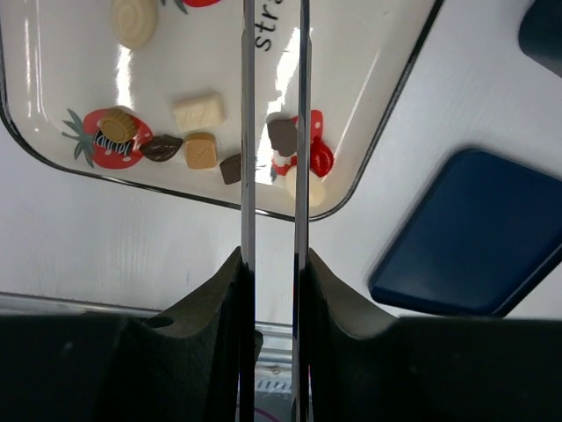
- For the spot at 145,269 and the spot at 445,18, which is farther from the camera? Use a full sentence.
- As for the spot at 145,269 and the spot at 445,18, the farther away is the spot at 145,269.
- I want to know how far the spot at 445,18 is from the spot at 473,29. Reply in plain English.
- Straight-line distance, the spot at 445,18 to the spot at 473,29: 0.9 inches.
- Estimate depth: the spot at 179,90. Use a full sentence.
- From where the picture was taken, the spot at 179,90 is about 9.7 inches away.
- How far off is the spot at 408,157 from whoever took this picture? Tell me briefly.
- The spot at 408,157 sits 11.6 inches from the camera.
- The spot at 31,225 closer than 20 inches to the lens? Answer yes or no.
- yes
